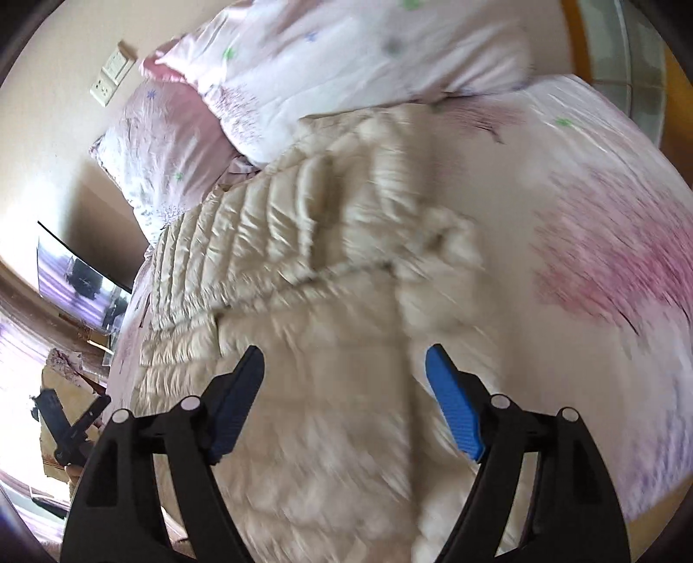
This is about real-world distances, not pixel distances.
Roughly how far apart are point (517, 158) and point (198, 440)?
31.8cm

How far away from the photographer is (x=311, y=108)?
0.333m

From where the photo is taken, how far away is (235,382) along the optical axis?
8.5 centimetres

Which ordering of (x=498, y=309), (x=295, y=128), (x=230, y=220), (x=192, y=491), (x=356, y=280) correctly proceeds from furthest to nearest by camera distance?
1. (x=295, y=128)
2. (x=230, y=220)
3. (x=356, y=280)
4. (x=498, y=309)
5. (x=192, y=491)

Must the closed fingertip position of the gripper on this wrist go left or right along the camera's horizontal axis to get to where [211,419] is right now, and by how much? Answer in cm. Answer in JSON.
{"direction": "left", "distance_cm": 4.3}

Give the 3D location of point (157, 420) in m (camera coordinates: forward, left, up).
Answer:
(0.063, 0.063, -0.044)

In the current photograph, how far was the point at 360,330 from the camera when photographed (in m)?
0.185

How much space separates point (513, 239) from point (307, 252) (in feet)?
0.560

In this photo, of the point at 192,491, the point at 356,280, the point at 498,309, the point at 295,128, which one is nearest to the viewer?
the point at 192,491

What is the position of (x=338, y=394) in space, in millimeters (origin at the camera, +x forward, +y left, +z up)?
(171, 6, -73)

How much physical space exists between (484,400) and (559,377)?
0.311 feet

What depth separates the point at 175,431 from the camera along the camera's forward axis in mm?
56

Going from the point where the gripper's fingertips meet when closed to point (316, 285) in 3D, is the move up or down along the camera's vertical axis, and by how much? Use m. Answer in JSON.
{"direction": "up", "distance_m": 0.039}

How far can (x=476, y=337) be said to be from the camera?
14.8 centimetres

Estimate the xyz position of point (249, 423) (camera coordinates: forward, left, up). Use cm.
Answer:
(19.4, 8.3, -11.6)

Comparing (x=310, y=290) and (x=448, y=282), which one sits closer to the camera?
(x=448, y=282)

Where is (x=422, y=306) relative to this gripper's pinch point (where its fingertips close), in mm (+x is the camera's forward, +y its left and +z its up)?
(45, -51, 24)

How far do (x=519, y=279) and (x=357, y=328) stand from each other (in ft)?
0.392

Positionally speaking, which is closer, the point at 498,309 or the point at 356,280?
the point at 498,309

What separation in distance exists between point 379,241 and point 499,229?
9.7cm

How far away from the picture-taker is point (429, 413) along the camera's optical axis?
13.9 cm

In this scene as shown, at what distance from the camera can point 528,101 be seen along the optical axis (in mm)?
246

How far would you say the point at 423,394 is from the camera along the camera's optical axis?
0.146 metres

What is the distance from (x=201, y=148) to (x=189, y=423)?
0.556 metres

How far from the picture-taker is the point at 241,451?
187mm

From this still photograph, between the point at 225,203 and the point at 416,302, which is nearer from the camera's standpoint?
the point at 416,302

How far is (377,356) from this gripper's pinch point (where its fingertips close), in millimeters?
48
